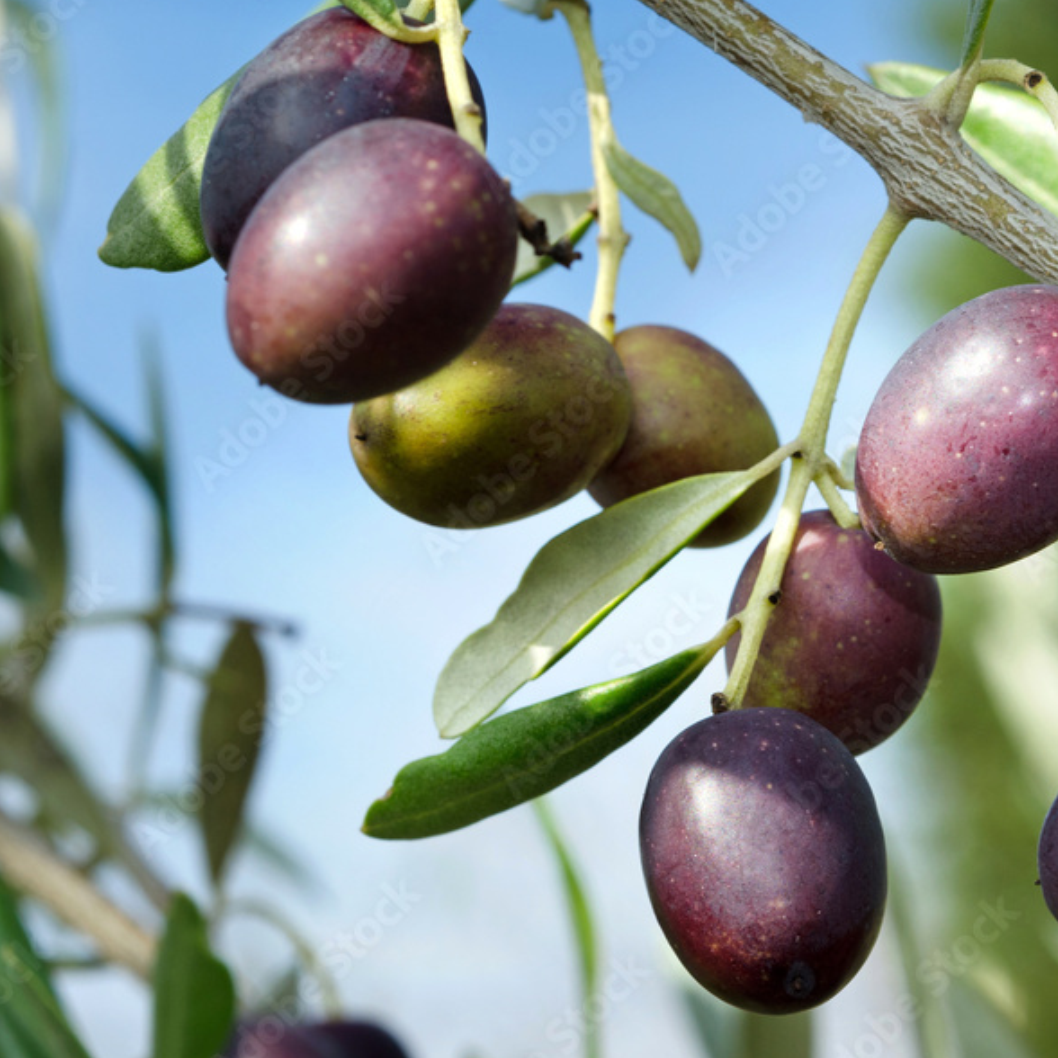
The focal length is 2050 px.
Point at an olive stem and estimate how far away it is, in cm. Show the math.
Position in the image: (810, 448)
Opposite edges: (731, 704), (889, 200)
Size in the image = sqrt((889 - 731)**2 + (704 - 200)**2) = 528 px
Real size ~ 3.9 cm
Depth = focal length * real size / size in the image = 2050 * 3.9 / 528 = 15.1 cm
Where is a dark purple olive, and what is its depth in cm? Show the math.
Position in the image: (763, 859)
Opposite edges: (735, 711), (796, 1010)
Size in the image = sqrt((796 - 735)**2 + (1010 - 711)**2) = 305 px
Real size ~ 2.1 cm
Depth = focal length * real size / size in the image = 2050 * 2.1 / 305 = 14.1 cm
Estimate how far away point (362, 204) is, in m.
0.125
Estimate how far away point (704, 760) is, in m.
0.141
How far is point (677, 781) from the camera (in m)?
0.142
